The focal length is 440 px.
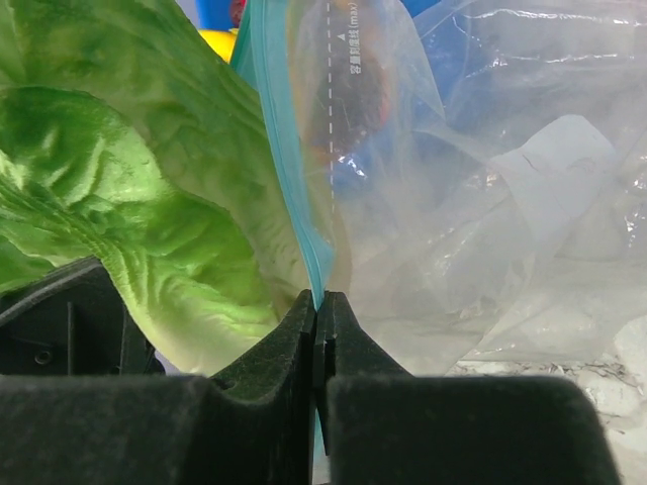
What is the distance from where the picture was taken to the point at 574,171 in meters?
0.264

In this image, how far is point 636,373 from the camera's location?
0.279 metres

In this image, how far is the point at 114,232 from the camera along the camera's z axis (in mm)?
122

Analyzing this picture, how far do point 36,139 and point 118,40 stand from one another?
3.3cm

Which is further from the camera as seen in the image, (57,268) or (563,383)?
(57,268)

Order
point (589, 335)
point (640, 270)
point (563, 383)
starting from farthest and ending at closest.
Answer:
point (589, 335) > point (640, 270) > point (563, 383)

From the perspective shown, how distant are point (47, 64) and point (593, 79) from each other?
0.283 meters

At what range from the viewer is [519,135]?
0.276 m

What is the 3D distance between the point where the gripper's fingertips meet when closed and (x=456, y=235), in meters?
0.166

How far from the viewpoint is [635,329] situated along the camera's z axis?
0.276 meters

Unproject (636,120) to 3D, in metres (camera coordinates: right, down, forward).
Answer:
(0.185, -0.072, 0.248)

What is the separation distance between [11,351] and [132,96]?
14.2 centimetres

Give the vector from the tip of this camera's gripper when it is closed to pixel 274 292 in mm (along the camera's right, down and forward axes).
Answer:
(-16, -3, -4)

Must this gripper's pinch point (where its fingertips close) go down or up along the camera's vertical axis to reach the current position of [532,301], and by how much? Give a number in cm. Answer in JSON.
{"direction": "down", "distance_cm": 2.3}

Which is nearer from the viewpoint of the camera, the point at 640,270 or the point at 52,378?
the point at 52,378

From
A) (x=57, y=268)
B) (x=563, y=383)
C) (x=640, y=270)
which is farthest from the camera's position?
(x=640, y=270)

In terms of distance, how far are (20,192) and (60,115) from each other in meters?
0.024

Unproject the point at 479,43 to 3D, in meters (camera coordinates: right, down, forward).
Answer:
(0.102, -0.129, 0.280)

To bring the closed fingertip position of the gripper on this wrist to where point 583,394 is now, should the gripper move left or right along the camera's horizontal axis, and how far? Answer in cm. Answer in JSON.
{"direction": "right", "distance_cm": 2.1}

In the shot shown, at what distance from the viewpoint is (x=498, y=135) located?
0.919 ft

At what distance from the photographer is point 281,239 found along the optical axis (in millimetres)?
150

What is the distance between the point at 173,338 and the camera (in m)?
0.143

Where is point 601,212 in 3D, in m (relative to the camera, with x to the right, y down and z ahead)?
(0.175, -0.019, 0.267)

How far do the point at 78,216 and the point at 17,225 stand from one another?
0.038 metres

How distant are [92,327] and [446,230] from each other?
8.26 inches

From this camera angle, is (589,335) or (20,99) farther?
(589,335)

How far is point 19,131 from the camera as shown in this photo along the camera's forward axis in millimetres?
102
